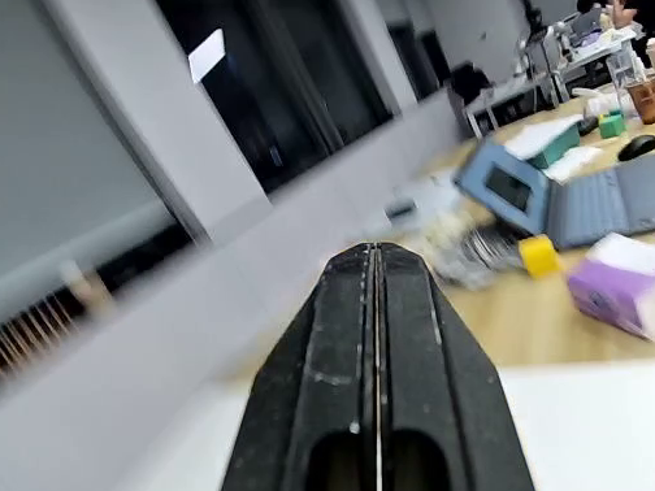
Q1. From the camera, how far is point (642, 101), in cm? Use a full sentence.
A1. The distance between the lens and point (642, 101) is 100.5 cm.

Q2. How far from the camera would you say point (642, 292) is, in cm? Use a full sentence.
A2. Along the camera's viewing axis, point (642, 292) is 42.2 cm out.

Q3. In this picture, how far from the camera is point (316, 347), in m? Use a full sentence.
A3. In camera coordinates, point (316, 347) has a depth of 0.065 m.

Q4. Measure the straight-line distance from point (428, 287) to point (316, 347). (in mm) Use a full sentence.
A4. Point (428, 287) and point (316, 347) sit about 24 mm from each other.

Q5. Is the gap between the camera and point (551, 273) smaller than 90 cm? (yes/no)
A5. yes

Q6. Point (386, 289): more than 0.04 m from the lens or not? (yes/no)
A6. yes

